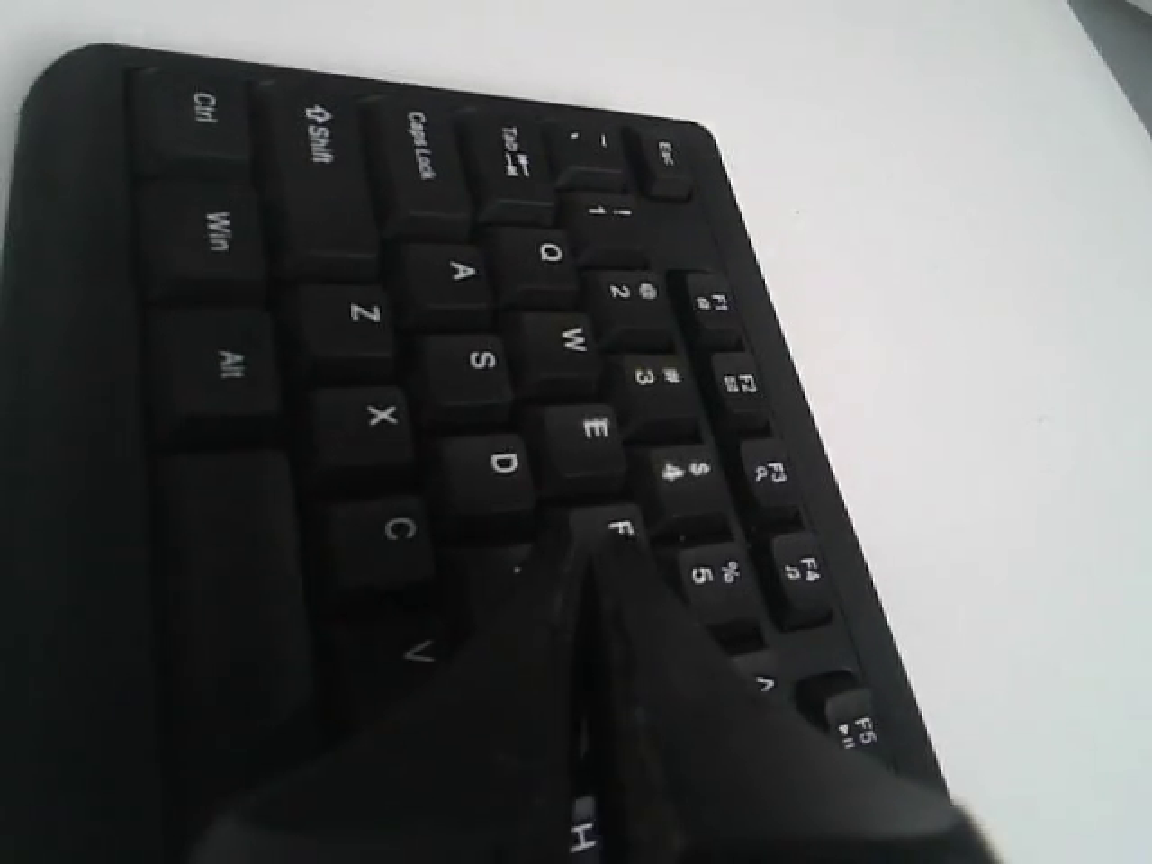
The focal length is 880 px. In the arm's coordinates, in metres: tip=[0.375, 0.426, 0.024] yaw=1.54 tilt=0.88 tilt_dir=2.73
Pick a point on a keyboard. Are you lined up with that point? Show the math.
Keyboard: pixel (360, 326)
Spot straight below the gripper: (533, 664)
Offset right in the image ≈ -0.032 m
Offset up in the image ≈ 0.052 m
Image right, in the arm's axes = (cos(yaw), sin(yaw)) = (cos(1.54), sin(1.54)) = (0.031, 1.000)
Image up, in the arm's axes = (-sin(yaw), cos(yaw)) = (-1.000, 0.031)
Move = offset right × image right + offset up × image up = -0.032 × (0.031, 1.000) + 0.052 × (-1.000, 0.031) = (-0.053, -0.030) m
New position = tip + move = (0.375, 0.426) + (-0.053, -0.030) = (0.322, 0.396) m
Distance to move = √((-0.053)² + (-0.030)²) = 0.061 m
Lined up (within 0.02 m)? 0.061 ≥ 0.02, so no
